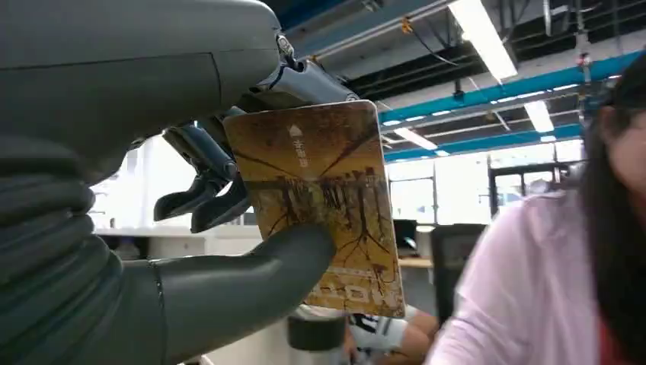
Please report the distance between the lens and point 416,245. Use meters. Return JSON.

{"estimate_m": 3.04}

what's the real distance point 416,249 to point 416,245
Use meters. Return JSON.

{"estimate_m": 0.04}

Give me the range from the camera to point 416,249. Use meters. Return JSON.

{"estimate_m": 3.02}

